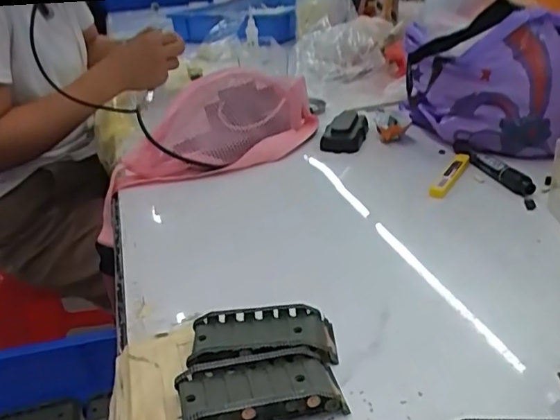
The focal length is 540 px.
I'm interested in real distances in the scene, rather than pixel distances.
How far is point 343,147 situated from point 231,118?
0.15m

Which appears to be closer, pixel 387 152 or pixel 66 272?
pixel 387 152

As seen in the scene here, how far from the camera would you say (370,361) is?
362 mm

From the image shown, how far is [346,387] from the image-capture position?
1.118ft

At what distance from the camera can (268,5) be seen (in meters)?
1.74

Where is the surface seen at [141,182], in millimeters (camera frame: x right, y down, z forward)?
(-165, -32, 646)

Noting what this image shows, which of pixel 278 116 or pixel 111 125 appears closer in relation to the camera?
pixel 278 116

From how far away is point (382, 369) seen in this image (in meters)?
0.35

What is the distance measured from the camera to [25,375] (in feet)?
2.09

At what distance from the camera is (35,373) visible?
2.091 feet

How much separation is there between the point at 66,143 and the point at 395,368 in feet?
2.53

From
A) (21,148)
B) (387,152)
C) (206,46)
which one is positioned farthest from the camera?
(206,46)

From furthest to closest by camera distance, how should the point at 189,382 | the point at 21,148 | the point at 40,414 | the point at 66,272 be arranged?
the point at 66,272 > the point at 21,148 > the point at 40,414 > the point at 189,382

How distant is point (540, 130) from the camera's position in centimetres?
60.9

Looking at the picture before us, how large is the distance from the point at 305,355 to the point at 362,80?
716mm

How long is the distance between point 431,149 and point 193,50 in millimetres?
801

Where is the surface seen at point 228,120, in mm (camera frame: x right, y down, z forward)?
(-66, -115, 695)

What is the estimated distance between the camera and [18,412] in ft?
2.03

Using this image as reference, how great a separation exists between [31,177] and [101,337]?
1.264ft

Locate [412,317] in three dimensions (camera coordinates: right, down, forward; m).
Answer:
(0.095, 0.077, 0.392)

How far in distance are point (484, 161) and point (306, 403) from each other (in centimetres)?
40.6

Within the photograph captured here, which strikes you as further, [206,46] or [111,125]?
[206,46]

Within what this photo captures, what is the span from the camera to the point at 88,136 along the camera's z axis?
0.95 m
